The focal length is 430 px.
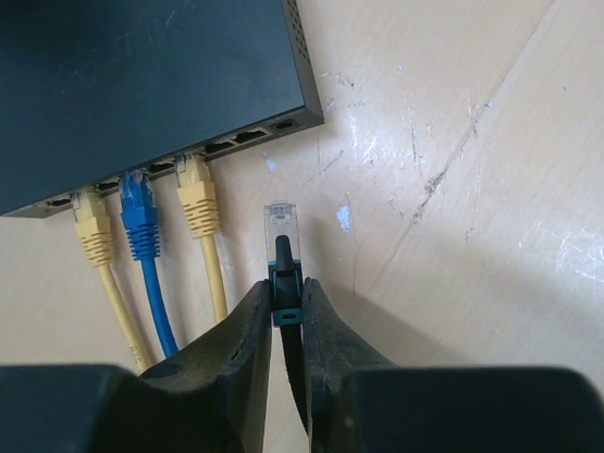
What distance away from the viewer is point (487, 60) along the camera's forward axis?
15.6 centimetres

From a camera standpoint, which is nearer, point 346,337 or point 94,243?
point 346,337

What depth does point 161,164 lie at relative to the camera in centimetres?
18.4

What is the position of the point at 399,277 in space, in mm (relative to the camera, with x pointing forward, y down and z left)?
(164, 19, -37)

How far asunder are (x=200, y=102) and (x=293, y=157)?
42 mm

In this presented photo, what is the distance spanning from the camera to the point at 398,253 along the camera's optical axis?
16.4cm

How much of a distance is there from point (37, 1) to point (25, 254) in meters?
0.123

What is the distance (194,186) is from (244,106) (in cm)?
3.9

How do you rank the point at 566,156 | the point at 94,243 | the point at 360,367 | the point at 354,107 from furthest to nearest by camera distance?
the point at 94,243 > the point at 354,107 > the point at 566,156 > the point at 360,367

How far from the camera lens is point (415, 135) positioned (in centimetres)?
16.3

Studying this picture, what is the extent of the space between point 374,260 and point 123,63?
0.426 ft

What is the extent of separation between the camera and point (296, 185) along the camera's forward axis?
0.584ft

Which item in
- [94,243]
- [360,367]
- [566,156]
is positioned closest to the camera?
[360,367]

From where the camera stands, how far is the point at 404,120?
165 millimetres

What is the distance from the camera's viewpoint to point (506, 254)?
152 mm

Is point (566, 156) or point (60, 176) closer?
point (566, 156)

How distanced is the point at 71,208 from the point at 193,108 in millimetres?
97

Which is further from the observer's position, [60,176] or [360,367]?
[60,176]

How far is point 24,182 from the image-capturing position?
0.636ft

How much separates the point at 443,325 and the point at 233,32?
134 mm

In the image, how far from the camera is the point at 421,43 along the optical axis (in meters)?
0.163

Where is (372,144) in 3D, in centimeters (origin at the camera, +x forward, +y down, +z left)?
(16.9, -3.2, -2.8)

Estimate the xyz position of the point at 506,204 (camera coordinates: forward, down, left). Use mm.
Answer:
(153, -8, -73)
